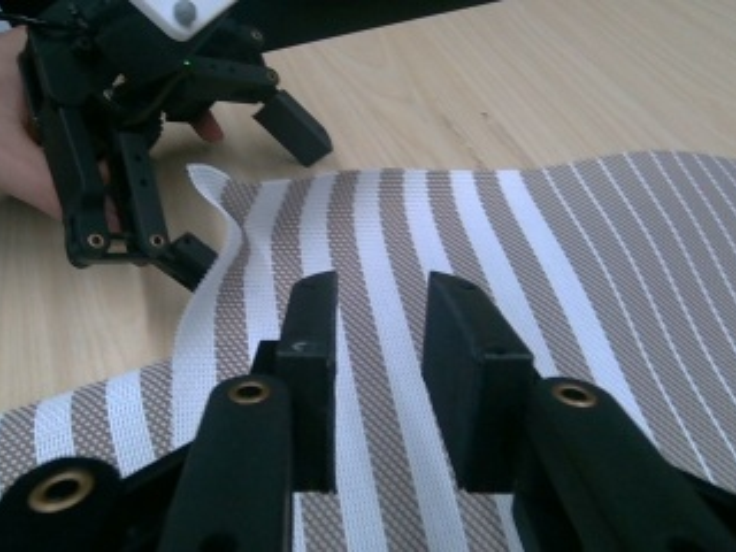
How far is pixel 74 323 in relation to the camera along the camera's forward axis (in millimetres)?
215

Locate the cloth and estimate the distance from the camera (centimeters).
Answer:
[592,263], 22.9 centimeters

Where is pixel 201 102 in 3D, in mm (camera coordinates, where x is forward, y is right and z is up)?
(238, -82, 85)

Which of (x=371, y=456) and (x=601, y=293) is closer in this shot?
(x=371, y=456)

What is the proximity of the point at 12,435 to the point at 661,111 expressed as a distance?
0.356m

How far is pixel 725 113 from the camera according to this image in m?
0.302

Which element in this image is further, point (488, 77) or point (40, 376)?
point (488, 77)

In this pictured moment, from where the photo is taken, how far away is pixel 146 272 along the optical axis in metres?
0.232

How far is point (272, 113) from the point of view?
0.256 metres

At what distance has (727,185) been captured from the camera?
0.884 feet

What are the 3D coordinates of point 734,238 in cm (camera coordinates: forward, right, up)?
(24.8, 17.3, 1.8)

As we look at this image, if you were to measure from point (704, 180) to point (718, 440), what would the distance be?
0.469 feet

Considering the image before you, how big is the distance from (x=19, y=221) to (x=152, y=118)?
11.3 cm

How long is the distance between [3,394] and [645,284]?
276 millimetres

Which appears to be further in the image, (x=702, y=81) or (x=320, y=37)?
(x=320, y=37)

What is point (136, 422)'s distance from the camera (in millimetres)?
164

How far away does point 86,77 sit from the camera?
0.180 meters

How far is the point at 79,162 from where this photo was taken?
0.570ft
